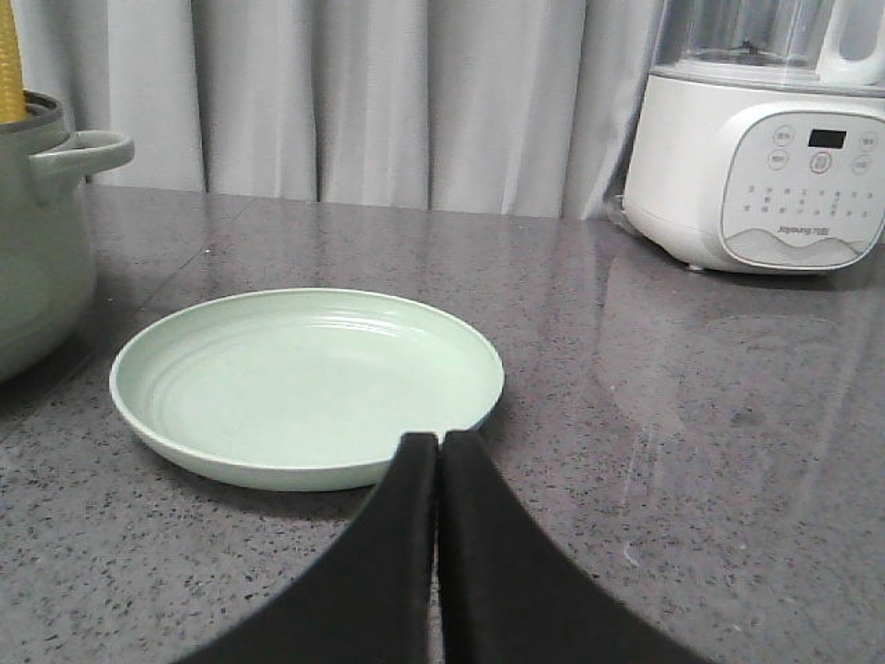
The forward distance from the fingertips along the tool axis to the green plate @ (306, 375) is 9.7 in.
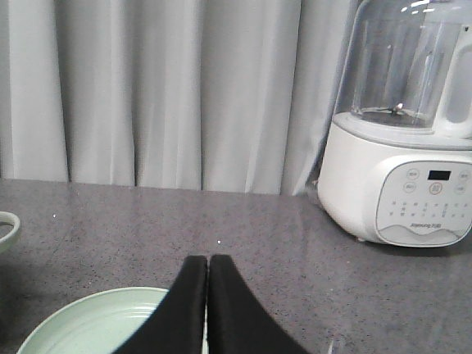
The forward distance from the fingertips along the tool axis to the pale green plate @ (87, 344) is 8.4 in.
